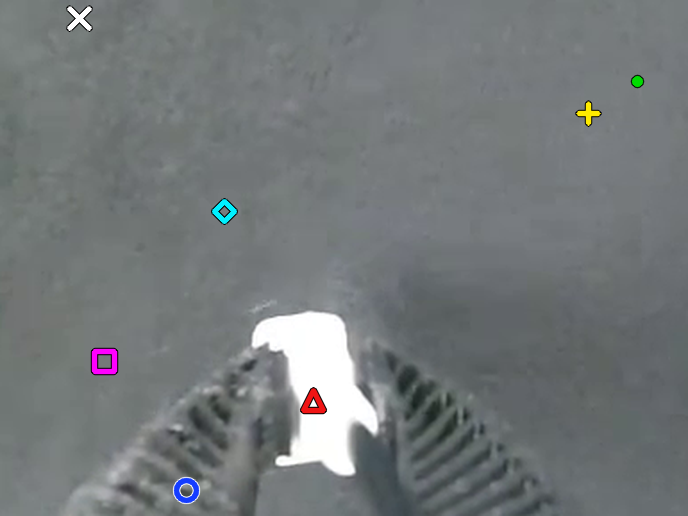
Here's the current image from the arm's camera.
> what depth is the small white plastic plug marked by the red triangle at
12.5 centimeters
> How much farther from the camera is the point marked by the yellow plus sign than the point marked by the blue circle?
8.0 centimeters
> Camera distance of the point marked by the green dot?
17.5 centimeters
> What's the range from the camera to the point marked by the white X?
16.8 centimeters
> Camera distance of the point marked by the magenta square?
16.7 centimeters
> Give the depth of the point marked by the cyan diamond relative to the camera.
16.9 centimeters
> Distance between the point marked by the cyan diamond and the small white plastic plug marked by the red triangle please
5.8 centimeters
